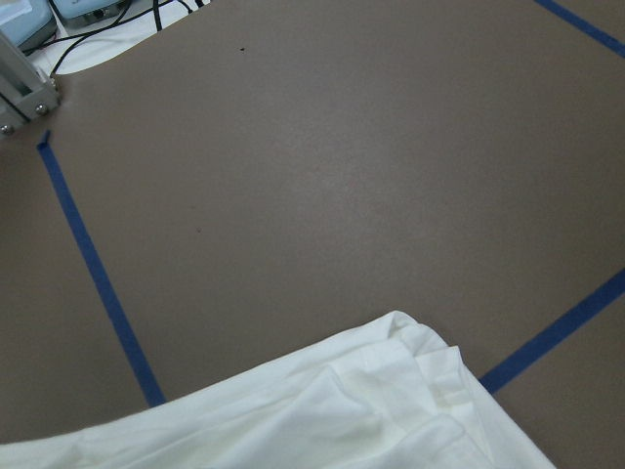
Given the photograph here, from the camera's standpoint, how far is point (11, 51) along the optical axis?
34.4 centimetres

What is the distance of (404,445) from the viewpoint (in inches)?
9.04

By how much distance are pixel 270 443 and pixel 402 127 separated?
22.5cm

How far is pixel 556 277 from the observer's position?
26.0cm

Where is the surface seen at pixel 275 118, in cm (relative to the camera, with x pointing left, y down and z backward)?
(2.9, -8.9, -35.1)

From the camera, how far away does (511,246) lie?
0.896 ft

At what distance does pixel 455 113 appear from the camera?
1.066 ft

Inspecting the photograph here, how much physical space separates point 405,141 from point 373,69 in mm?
75

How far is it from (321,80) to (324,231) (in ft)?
0.444

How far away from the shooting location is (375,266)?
0.282m

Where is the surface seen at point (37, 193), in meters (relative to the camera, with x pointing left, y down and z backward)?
(0.219, -0.031, -0.357)

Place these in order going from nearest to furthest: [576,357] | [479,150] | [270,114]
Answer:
1. [576,357]
2. [479,150]
3. [270,114]

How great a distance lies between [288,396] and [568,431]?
0.145 m

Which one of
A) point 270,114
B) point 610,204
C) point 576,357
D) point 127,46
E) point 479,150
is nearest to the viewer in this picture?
point 576,357

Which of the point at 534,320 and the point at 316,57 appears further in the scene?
the point at 316,57

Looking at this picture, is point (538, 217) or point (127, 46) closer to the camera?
point (538, 217)

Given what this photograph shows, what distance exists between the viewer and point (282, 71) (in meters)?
0.373

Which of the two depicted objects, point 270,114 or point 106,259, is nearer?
point 106,259

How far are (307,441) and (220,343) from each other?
0.256 feet

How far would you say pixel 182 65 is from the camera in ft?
1.299

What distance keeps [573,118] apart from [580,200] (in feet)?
0.214

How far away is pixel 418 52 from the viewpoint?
35.8cm

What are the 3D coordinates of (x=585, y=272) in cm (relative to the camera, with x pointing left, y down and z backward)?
(-15.6, 2.2, -25.9)
